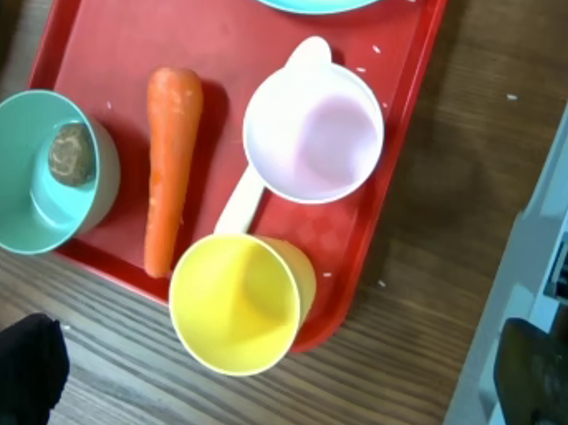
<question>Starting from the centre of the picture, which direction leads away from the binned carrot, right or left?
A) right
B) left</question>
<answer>A</answer>
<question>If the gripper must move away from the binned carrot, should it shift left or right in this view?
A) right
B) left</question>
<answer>A</answer>
